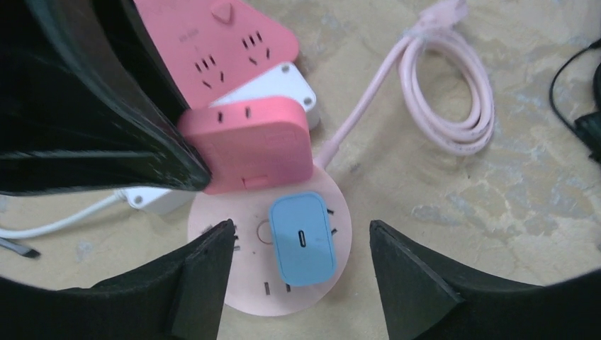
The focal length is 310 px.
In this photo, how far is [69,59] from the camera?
3.01 inches

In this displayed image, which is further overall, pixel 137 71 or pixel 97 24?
pixel 137 71

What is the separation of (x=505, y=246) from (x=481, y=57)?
0.153 m

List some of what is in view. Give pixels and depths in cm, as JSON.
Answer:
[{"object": "light-blue plug", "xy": [302, 237], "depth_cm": 14.3}, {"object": "socket", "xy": [244, 294], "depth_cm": 18.2}]

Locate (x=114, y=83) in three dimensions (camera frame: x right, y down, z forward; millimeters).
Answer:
(-58, -27, 92)

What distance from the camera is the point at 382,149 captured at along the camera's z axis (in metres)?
0.239

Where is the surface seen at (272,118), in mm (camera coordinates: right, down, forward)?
(-15, -25, 136)

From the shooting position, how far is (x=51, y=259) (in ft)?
0.832

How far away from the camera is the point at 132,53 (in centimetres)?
11.6

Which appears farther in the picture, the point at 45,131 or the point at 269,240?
the point at 269,240

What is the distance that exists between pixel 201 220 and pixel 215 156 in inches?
2.41

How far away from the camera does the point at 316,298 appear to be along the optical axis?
182mm

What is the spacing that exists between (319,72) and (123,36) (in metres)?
0.184

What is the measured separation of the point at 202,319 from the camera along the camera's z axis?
0.329 feet

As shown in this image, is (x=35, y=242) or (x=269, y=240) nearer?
(x=269, y=240)

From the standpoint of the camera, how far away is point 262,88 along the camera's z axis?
0.782 ft

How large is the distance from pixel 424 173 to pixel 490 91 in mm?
84

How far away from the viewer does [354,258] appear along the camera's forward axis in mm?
215
